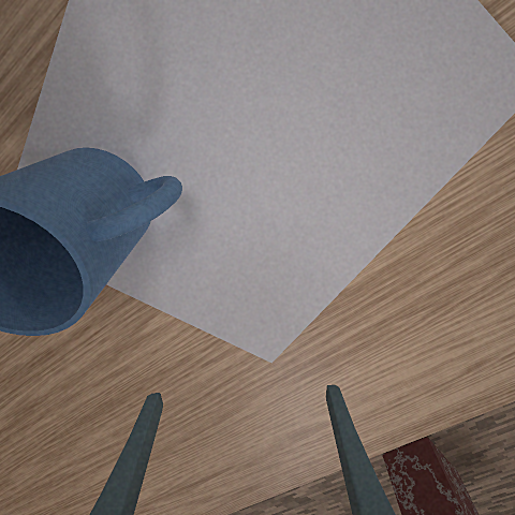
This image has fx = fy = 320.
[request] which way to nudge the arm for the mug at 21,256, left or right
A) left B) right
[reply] A
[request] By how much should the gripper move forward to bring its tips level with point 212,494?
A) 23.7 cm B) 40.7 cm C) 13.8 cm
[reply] C
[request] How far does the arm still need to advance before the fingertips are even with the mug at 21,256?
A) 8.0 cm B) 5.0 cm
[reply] A
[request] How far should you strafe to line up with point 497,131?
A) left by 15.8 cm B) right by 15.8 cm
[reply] B
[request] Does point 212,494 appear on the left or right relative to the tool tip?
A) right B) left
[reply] B
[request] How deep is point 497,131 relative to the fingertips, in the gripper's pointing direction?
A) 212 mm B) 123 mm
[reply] B
